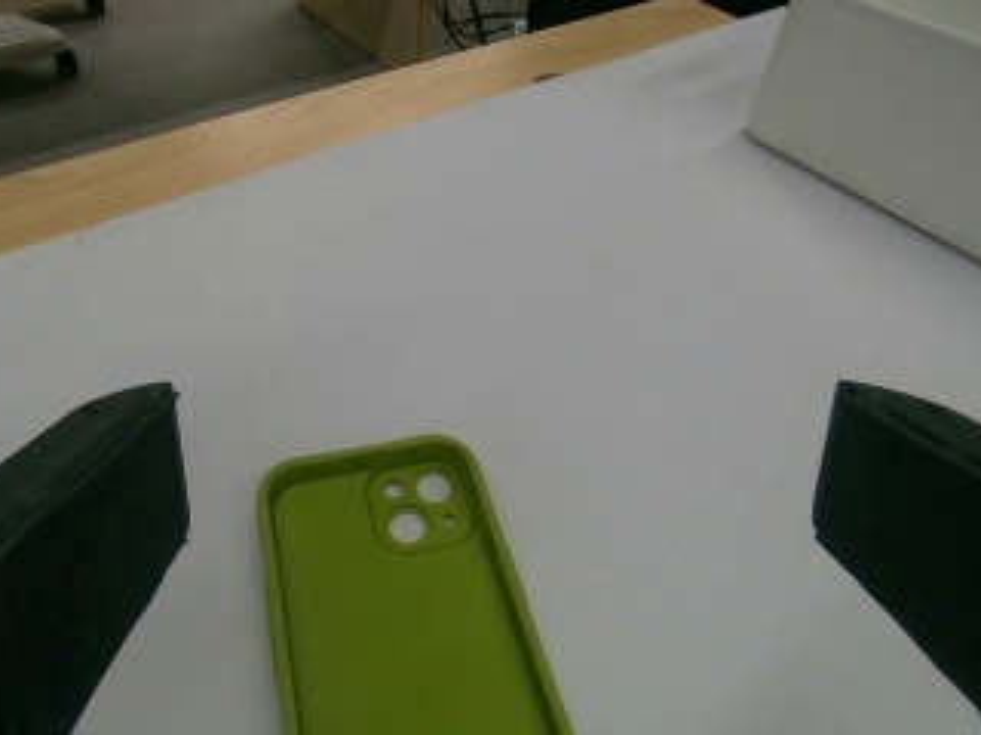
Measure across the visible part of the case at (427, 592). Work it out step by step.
Actual size: about 7.8 cm
Edges: (267, 613), (519, 581)
Size in pixels = sqrt((519 - 267)^2 + (613 - 581)^2) = 254 px
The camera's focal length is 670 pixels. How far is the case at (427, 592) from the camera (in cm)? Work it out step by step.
Distance = focal length * actual size / size in pixels = 670 * 7.8 / 254 = 20.6 cm
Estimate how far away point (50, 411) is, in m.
0.25
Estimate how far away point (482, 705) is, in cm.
19.2
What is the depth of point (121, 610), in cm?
7.4
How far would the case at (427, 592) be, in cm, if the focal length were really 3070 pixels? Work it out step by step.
Distance = focal length * actual size / size in pixels = 3070 * 7.8 / 254 = 94.3 cm
